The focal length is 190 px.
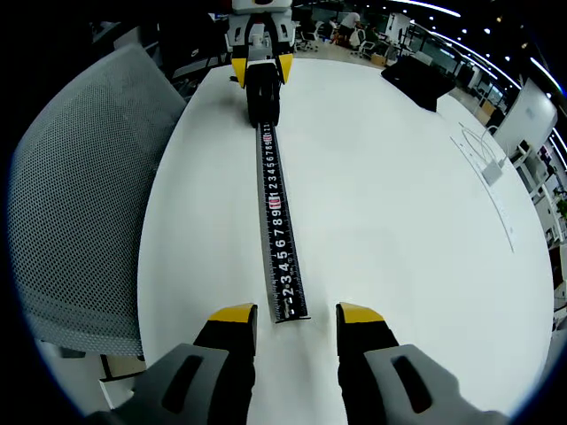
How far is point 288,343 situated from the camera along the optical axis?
0.125 meters

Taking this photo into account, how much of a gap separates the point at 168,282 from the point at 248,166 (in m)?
0.150

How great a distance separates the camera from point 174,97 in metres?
0.265

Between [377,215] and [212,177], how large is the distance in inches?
7.35

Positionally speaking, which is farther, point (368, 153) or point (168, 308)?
point (368, 153)

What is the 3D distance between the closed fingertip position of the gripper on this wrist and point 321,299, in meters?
0.028

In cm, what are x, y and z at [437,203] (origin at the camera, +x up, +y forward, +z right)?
(1.9, 19.7, 19.8)

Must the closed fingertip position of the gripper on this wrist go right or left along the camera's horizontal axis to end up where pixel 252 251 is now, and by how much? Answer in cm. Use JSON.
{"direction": "left", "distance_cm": 3.7}

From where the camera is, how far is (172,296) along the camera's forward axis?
0.135 metres

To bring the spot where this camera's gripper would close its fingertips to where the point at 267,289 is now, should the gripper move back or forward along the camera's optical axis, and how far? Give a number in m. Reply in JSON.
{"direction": "forward", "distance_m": 0.020}

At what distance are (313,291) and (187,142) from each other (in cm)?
25.4

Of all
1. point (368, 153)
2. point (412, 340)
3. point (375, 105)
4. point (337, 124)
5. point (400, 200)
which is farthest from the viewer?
point (375, 105)

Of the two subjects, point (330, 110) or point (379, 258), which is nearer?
point (379, 258)

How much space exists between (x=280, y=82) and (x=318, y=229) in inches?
8.24

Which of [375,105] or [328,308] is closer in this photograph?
[328,308]

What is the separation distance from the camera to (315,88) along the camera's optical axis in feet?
1.064

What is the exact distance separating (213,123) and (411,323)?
0.363 m

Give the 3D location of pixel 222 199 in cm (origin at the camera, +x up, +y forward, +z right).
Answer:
(1.8, 18.4, -6.9)

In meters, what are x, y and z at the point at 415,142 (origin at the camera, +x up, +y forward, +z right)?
(0.130, 0.257, 0.217)

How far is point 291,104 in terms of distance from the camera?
281mm

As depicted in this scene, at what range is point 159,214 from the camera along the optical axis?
0.173 meters

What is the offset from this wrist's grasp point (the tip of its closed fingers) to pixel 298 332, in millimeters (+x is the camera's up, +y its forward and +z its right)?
(-29, 4, 2)

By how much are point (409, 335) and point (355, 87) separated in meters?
0.479

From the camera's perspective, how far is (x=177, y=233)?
0.164m

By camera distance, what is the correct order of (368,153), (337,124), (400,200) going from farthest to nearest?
1. (337,124)
2. (368,153)
3. (400,200)

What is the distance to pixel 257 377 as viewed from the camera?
10.8 centimetres

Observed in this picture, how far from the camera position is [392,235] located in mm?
172
